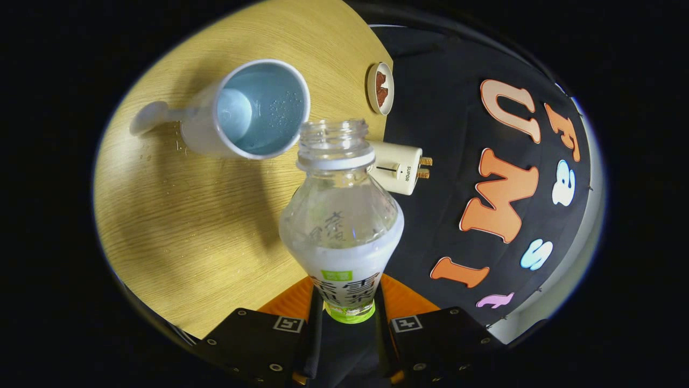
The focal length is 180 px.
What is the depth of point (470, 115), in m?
0.459
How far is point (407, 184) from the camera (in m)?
0.383
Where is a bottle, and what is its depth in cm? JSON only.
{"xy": [343, 217], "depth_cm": 6.6}
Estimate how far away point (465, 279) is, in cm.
58.9
